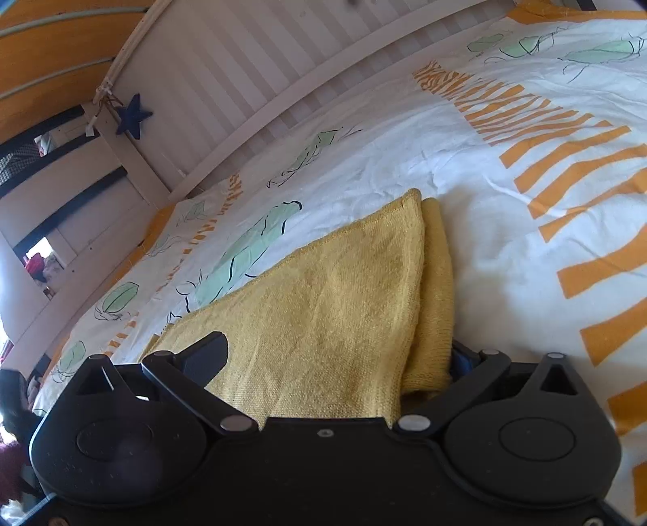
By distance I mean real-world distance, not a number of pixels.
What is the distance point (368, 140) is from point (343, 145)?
0.111 m

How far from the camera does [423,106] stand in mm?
472

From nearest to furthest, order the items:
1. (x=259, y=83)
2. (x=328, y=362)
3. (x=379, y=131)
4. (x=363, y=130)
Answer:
(x=328, y=362), (x=379, y=131), (x=363, y=130), (x=259, y=83)

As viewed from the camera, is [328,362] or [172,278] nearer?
[328,362]

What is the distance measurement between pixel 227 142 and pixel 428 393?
133.0 cm

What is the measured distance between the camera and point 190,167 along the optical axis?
1350mm

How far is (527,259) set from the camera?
0.384 ft

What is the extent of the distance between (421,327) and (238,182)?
1175 millimetres

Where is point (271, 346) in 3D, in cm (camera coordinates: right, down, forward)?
(-3.5, 5.1, 18.3)

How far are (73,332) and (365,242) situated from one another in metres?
1.020

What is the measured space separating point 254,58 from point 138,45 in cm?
67.3

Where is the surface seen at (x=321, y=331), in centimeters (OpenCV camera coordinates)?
(-0.3, 3.6, 16.0)

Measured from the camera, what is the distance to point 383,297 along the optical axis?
0.486 feet

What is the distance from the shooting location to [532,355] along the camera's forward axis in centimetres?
8.6

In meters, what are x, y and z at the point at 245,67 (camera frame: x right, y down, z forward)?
(-0.337, -0.810, 1.013)

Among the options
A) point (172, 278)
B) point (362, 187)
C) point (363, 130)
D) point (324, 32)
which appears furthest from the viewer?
point (324, 32)

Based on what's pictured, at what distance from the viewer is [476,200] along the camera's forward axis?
0.176 m

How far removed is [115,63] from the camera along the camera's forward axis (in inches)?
37.73

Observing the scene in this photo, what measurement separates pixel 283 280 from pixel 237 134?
1131mm

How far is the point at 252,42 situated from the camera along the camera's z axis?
939mm

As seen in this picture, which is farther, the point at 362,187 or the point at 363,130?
the point at 363,130

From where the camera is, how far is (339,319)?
0.159 m

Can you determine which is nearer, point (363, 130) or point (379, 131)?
point (379, 131)
